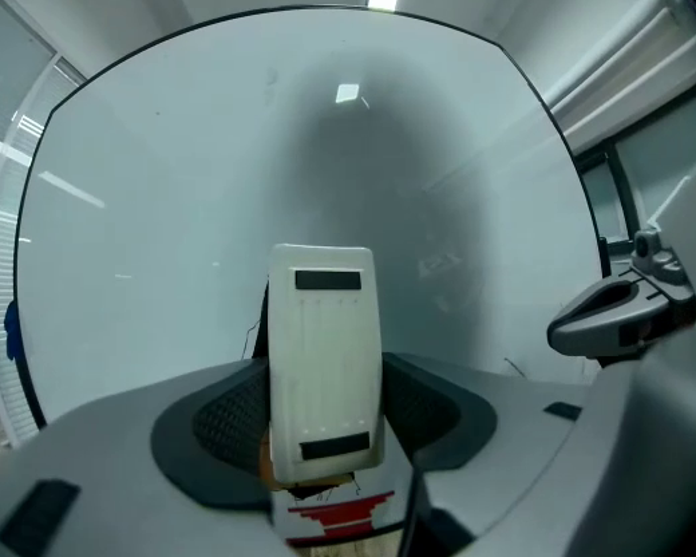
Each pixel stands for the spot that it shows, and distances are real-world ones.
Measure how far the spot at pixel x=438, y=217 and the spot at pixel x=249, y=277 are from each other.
21.0 cm.
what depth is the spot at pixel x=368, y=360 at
9.4 cm.
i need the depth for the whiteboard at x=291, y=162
18.1 cm.
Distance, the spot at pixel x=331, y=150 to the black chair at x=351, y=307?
There isn't a black chair in this view.
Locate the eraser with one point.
x=321, y=359
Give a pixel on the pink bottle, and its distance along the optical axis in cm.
This photo doesn't show any pink bottle.
